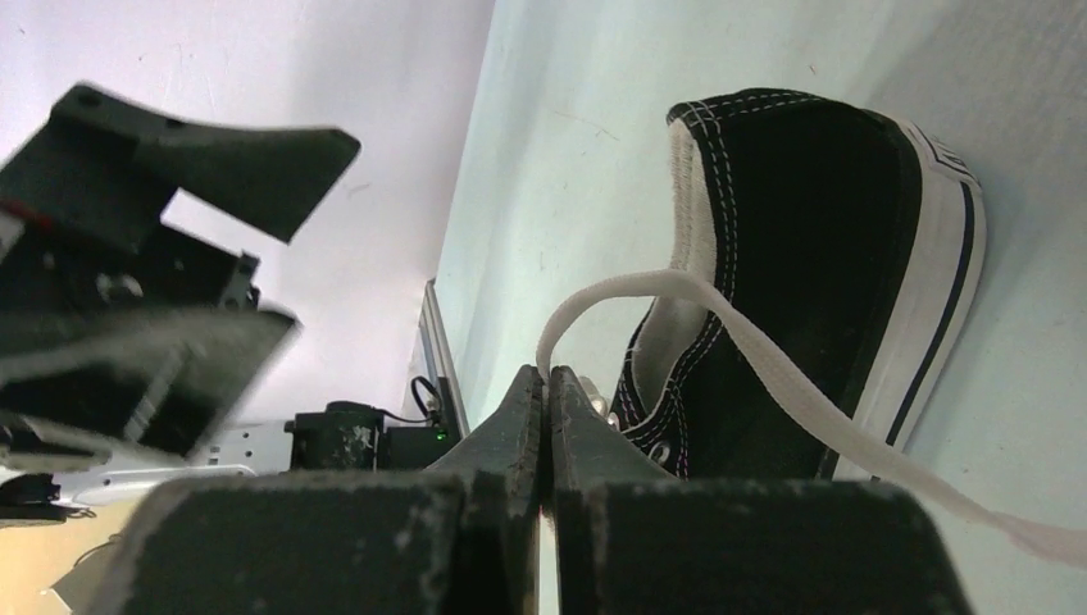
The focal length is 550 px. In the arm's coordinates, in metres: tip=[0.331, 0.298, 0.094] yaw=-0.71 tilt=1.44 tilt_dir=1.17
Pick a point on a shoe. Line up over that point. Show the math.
Shoe: pixel (832, 217)
Going straight down, the gripper lands at: (629, 382)
Offset right in the picture ≈ 0.057 m
Offset up in the picture ≈ 0.028 m
Picture right, in the arm's axes = (cos(yaw), sin(yaw)) = (cos(-0.71), sin(-0.71)) = (0.758, -0.652)
Picture up, in the arm's axes = (-sin(yaw), cos(yaw)) = (0.652, 0.758)
Move = offset right × picture right + offset up × picture up = 0.057 × (0.758, -0.652) + 0.028 × (0.652, 0.758) = (0.061, -0.016) m
New position = tip + move = (0.331, 0.298) + (0.061, -0.016) = (0.392, 0.282) m
Distance to move = √(0.061² + (-0.016)²) = 0.063 m
Lined up before the move (within 0.02 m)? 0.063 ≥ 0.02, so no
